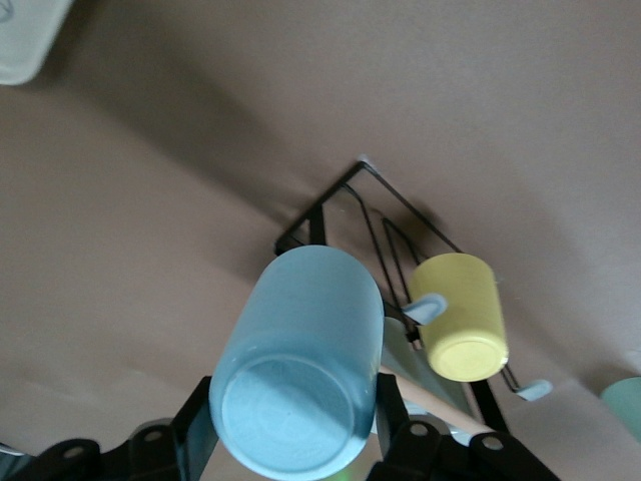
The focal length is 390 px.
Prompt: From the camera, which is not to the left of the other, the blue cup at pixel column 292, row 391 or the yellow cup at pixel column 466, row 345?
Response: The yellow cup.

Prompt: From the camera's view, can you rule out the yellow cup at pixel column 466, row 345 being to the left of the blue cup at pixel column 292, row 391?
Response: Yes.

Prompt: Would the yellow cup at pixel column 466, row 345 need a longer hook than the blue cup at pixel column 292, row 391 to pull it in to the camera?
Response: Yes.

